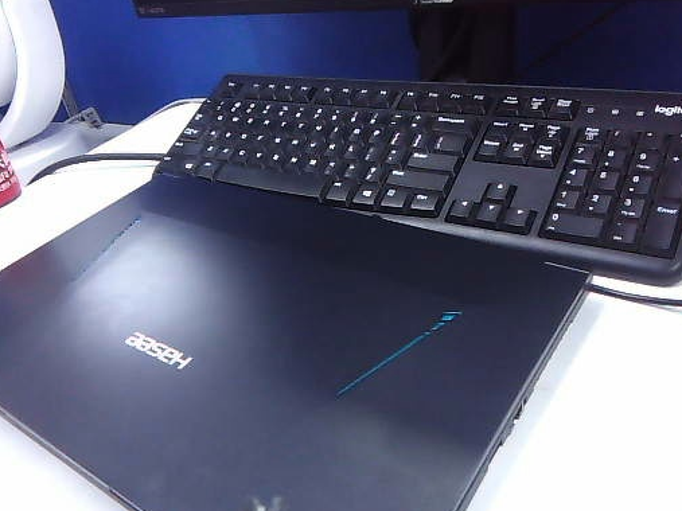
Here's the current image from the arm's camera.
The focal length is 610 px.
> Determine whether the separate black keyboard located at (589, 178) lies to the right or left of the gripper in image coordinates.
right
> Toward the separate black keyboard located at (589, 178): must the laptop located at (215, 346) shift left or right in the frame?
right
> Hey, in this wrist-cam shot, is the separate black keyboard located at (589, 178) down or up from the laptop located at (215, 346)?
up
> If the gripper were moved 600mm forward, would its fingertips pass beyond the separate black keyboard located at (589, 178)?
Yes
